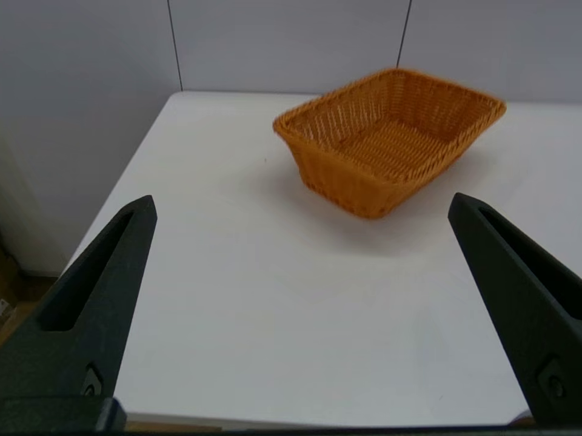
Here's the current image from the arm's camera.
Q1. Measure the orange-brown wicker basket near (390, 139) to the spot at pixel (265, 230), straight line. Round it.
A1. 0.28 metres

Q2. is the spot at pixel (342, 410) nearer to camera compared to the orange-brown wicker basket near (390, 139)
Write 1 for yes and 0 for no.
A2. 1

Q3. What's the depth of the spot at pixel (488, 247) in this frame? Round it.
A3. 0.10 metres

Q4. The spot at pixel (565, 393) nearer to the lens than the spot at pixel (357, 117)? Write 1 for yes and 0 for no.
A4. 1

Q5. Could you tell me how far apart the spot at pixel (565, 393) and the spot at pixel (385, 303) really are? Round it.
A5. 0.33 metres

Q6. which of the spot at pixel (265, 230) and the spot at pixel (385, 303) does the camera see from farther away
A6. the spot at pixel (265, 230)

